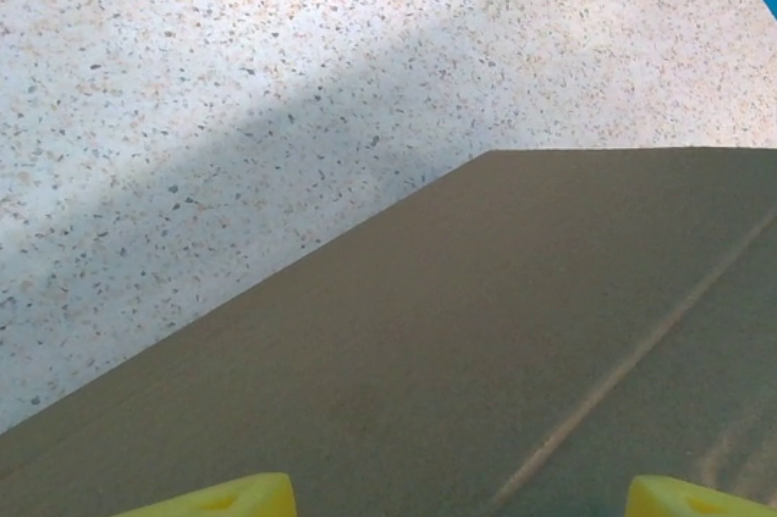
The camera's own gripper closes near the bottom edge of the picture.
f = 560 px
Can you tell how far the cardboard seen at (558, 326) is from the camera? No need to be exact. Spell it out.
Fourteen centimetres.
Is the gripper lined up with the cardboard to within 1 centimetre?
No.
